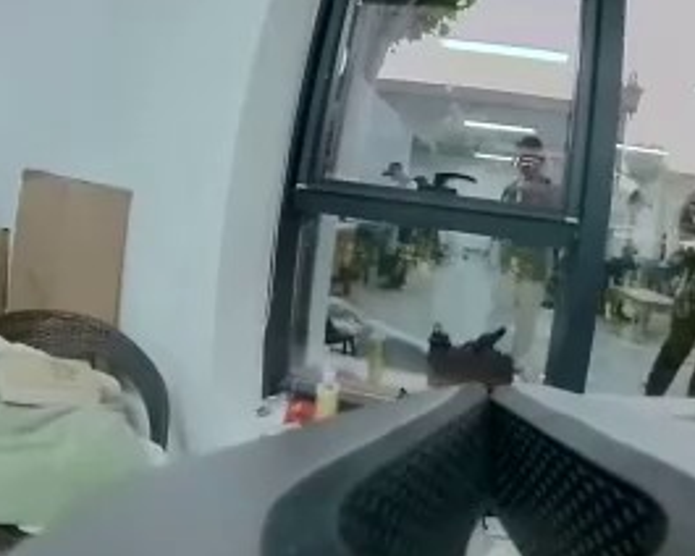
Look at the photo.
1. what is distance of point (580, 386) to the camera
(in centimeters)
100.0 cm
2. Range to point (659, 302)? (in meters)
1.001 m
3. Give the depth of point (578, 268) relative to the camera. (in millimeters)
958 mm
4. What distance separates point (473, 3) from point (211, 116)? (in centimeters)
85.1 cm
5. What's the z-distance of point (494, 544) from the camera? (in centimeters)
76.8 cm
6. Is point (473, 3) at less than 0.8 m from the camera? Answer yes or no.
No
